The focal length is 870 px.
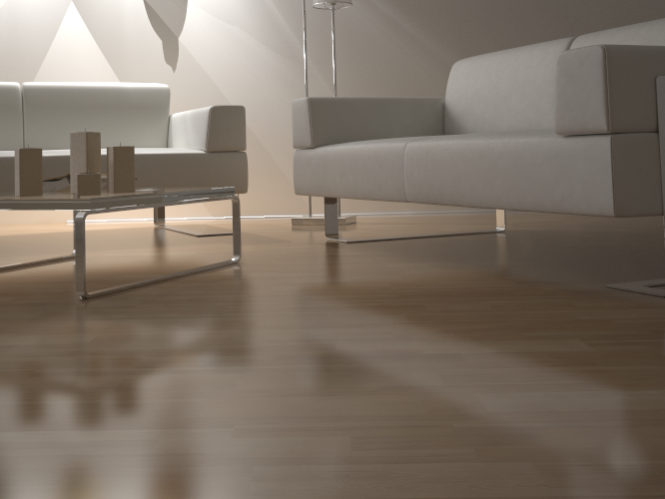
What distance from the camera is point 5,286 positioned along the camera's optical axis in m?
2.45

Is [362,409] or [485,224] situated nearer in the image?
[362,409]

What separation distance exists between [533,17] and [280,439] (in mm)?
4303

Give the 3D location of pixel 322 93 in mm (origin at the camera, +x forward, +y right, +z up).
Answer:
(4955, -57, 891)

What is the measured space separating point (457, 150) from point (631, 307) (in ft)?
2.40

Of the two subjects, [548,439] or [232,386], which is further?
[232,386]

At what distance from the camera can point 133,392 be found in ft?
4.37

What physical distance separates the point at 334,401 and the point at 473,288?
1052mm

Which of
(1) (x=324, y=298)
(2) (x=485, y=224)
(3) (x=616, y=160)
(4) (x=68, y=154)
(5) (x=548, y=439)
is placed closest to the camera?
(5) (x=548, y=439)

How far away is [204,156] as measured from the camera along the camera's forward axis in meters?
3.75

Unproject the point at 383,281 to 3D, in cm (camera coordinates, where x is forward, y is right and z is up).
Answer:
(241, 14, -8)

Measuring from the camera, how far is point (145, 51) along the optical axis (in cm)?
491

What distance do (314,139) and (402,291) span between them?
1289 millimetres

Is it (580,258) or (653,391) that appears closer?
(653,391)

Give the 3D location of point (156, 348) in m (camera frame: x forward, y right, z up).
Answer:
(1.63, -0.32, -0.18)

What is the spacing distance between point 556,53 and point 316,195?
103 centimetres

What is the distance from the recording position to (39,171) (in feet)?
8.05

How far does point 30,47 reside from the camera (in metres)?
4.89

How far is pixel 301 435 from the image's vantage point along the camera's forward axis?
1124 millimetres

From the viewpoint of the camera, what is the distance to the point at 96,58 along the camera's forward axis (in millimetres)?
4903

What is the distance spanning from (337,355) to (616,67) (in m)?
0.96

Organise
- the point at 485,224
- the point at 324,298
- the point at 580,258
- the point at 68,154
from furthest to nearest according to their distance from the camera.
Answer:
the point at 485,224, the point at 68,154, the point at 580,258, the point at 324,298

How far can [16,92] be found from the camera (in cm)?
400
